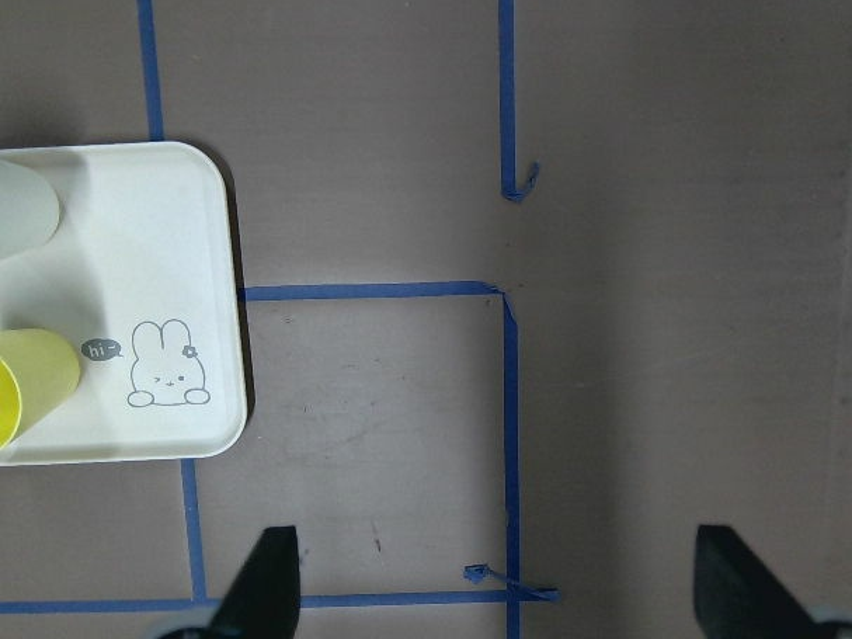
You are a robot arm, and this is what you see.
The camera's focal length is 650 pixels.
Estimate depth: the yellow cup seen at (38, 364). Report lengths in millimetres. about 417 mm
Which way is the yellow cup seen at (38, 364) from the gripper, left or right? left
